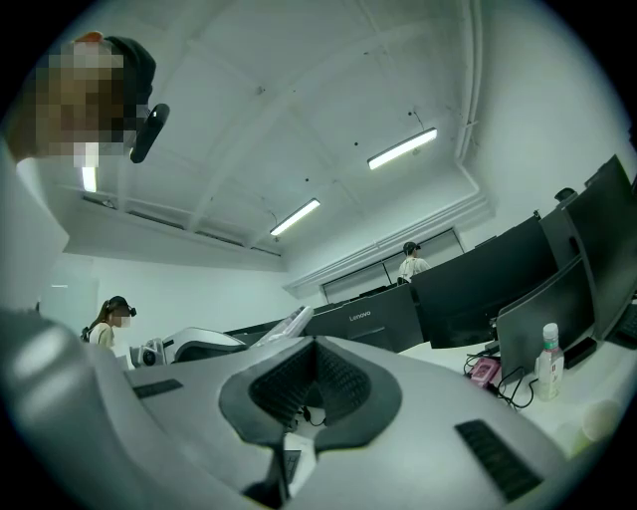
Looking through the camera, the spot at pixel (247, 165) is about 2.07m away.
The camera is separated from the spot at pixel (358, 198) by 3.32m.
The scene depth at the spot at pixel (352, 218) is 3.47m.
With the spot at pixel (373, 304) set to zero depth, the spot at pixel (399, 135) sits at 1.36m.
The spot at pixel (219, 288) appears at a camera distance of 2.63m.
From the lens, the spot at pixel (199, 282) is about 2.35m away.
